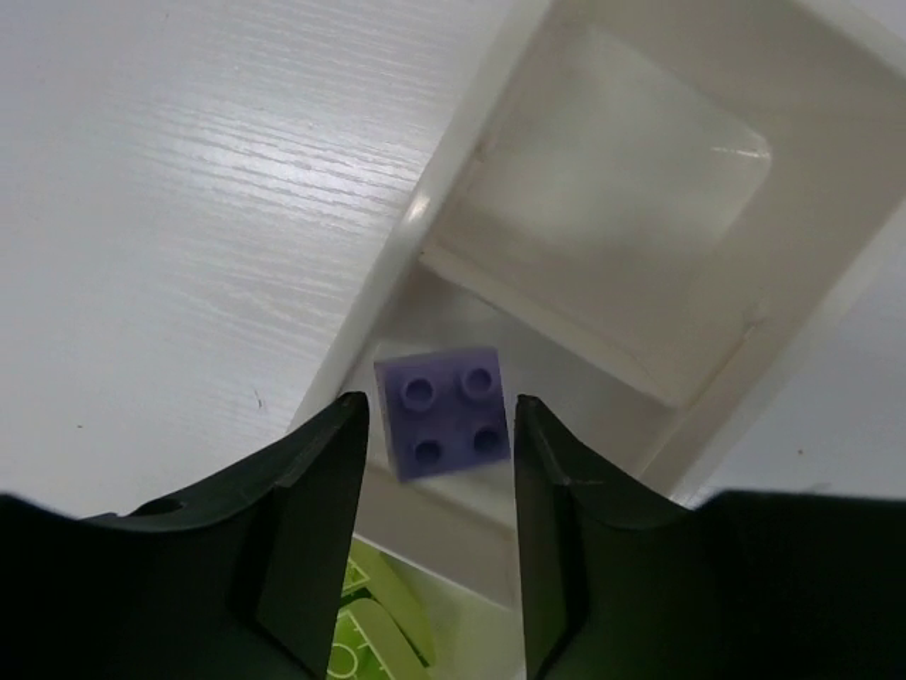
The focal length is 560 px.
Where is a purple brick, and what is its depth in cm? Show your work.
Location: (443, 411)
Edge pixels: (434, 351), (453, 473)
Span in pixels = sqrt((453 - 434)^2 + (473 - 351)^2) = 123 px
Physical span ≈ 3.3 cm
Distance from the camera = focal length * physical span / span in pixels = 560 * 3.3 / 123 = 15.0 cm
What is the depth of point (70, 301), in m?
0.20
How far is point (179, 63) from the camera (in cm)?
17.2
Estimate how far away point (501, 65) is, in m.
0.17
